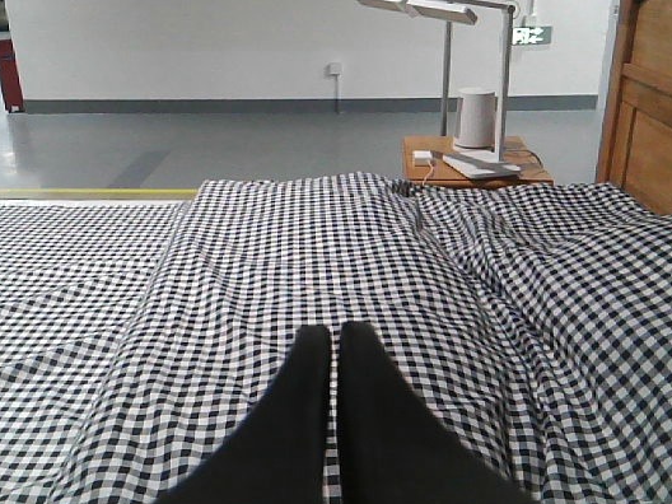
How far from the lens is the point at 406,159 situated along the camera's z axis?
1.983 meters

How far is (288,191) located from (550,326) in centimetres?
69.2

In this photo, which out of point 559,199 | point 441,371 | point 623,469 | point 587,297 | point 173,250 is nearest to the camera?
point 623,469

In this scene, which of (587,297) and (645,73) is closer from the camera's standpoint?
(587,297)

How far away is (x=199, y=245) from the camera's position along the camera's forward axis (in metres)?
1.151

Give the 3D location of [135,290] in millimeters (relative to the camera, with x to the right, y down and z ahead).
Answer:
(-362, 70, 1142)

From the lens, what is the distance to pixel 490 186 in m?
1.708

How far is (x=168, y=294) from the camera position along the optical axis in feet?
3.218

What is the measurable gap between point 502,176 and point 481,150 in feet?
0.703

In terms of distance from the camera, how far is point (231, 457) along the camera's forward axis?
7.6cm

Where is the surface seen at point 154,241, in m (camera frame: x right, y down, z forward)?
(-0.392, -0.023, 1.359)

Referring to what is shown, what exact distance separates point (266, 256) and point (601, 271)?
1.752 ft

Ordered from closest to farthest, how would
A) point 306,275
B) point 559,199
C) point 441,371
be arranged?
point 441,371 → point 306,275 → point 559,199

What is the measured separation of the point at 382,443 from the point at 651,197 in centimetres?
144.8

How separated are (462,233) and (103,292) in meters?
0.682

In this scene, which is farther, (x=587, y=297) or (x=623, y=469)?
(x=587, y=297)

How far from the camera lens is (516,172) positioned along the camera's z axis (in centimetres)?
172.9

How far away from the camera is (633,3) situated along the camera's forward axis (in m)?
1.364

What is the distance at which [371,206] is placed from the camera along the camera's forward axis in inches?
49.71

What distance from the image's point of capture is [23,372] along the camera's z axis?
0.923 m

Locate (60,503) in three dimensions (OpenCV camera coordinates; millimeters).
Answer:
(-260, 236, 611)

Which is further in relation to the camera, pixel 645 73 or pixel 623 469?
pixel 645 73

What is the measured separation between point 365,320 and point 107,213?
90.8 centimetres
